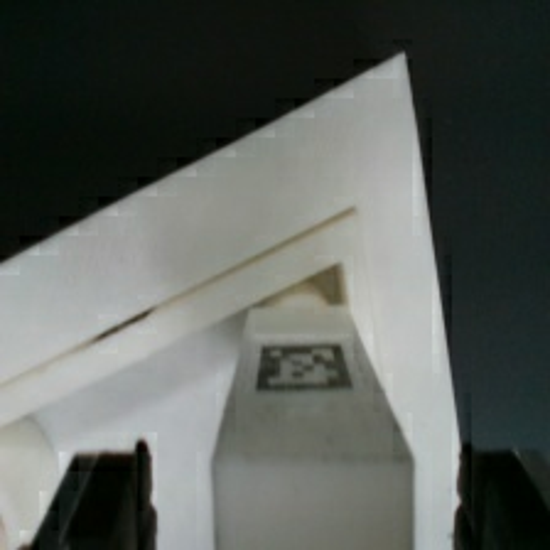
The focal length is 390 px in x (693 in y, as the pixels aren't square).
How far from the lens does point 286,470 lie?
59 mm

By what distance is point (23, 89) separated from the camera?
142mm

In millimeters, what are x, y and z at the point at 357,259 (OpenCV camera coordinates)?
(23, -2, 116)

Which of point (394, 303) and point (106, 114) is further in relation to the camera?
point (106, 114)

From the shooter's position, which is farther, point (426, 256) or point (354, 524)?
point (426, 256)

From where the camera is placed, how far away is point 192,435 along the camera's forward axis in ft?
0.493

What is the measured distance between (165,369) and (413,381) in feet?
0.293

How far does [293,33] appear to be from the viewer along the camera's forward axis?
0.139 meters

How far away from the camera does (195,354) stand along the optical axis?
0.483ft

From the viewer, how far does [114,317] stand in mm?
119

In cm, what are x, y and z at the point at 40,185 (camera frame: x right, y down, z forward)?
(-8.9, -1.8, 14.5)

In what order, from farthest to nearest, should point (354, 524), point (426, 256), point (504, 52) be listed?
point (504, 52) → point (426, 256) → point (354, 524)

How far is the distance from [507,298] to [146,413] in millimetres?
138

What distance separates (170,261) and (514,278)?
0.403ft

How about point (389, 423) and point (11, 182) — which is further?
point (11, 182)

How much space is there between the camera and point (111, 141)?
0.143 meters

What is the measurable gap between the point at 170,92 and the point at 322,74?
0.055 metres

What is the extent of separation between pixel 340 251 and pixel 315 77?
4.4 centimetres

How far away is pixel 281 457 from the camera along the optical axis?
0.197 feet

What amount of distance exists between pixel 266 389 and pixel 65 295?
0.074 meters

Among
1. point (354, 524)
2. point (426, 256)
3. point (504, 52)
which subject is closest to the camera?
point (354, 524)

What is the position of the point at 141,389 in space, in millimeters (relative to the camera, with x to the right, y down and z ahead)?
(-53, 26, 149)

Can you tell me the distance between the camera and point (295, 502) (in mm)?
60
